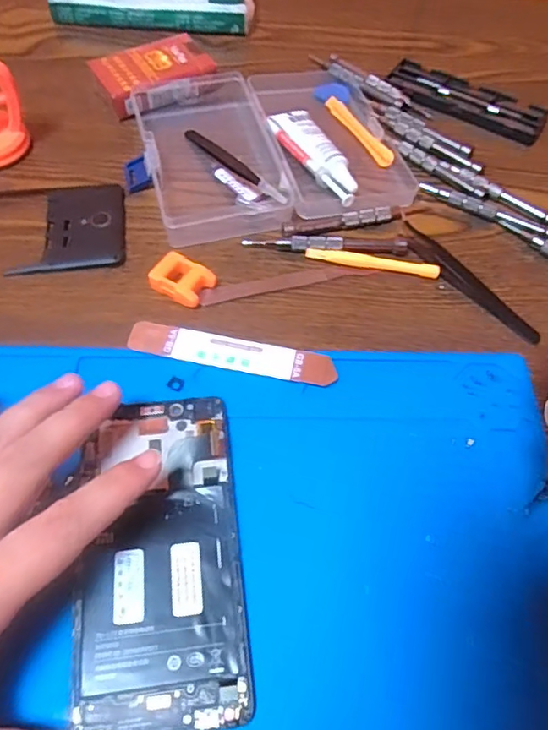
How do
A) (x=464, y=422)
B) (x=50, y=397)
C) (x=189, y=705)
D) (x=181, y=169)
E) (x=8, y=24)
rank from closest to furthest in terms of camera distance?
(x=189, y=705)
(x=50, y=397)
(x=464, y=422)
(x=181, y=169)
(x=8, y=24)

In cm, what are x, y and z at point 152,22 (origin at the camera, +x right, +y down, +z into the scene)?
(-10.6, -29.9, 48.2)

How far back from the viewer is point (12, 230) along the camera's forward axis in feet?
1.19

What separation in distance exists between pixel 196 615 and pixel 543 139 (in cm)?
41.9

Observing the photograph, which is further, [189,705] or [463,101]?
[463,101]

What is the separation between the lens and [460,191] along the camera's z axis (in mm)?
385

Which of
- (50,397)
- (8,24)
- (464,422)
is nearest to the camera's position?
(50,397)

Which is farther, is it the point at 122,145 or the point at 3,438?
the point at 122,145

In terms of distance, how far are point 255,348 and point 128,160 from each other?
0.18 meters

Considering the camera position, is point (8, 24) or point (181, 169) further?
point (8, 24)

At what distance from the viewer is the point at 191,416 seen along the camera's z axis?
0.29m

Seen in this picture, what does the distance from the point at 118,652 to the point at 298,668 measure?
76 millimetres

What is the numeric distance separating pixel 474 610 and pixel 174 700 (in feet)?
0.44

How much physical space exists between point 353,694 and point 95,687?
0.11 m

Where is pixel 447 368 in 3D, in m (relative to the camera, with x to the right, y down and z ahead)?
(0.099, 0.002, 0.315)

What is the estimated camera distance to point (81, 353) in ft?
1.02

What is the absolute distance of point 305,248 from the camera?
1.160 feet

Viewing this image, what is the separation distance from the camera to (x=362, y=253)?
13.99 inches

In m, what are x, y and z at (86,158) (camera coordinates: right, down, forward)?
(-0.136, -0.150, 0.402)

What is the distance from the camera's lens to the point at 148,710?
222 mm

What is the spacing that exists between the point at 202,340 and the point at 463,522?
16.7 cm

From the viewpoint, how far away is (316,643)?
0.787 ft

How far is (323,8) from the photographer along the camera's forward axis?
524 mm
